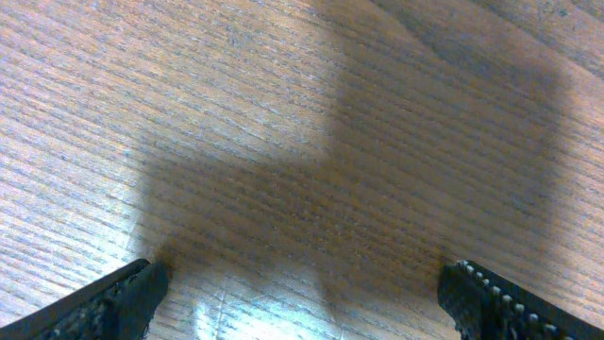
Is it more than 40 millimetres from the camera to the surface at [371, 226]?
Yes

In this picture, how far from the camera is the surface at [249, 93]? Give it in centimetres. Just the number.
9.6

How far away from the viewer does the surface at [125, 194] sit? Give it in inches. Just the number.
3.8

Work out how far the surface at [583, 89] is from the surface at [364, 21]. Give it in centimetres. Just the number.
7.4

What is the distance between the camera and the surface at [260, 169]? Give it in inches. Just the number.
3.8

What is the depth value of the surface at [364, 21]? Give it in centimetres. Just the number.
9.6

